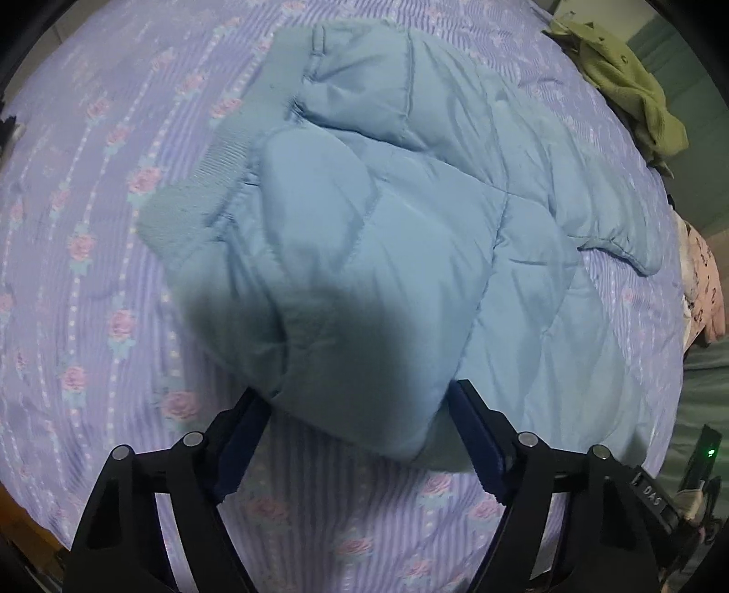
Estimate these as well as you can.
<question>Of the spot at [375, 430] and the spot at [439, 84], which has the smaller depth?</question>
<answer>the spot at [375, 430]</answer>
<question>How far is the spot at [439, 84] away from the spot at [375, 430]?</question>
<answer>19.1 centimeters</answer>
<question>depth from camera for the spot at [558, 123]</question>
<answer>18.7 centimeters</answer>
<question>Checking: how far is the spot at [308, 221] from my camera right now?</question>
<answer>9.5 centimeters</answer>
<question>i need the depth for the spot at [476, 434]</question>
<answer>8.1 centimeters</answer>
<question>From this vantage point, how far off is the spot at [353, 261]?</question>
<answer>9.8 centimeters</answer>
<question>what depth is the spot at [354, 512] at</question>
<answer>12.7 centimeters</answer>
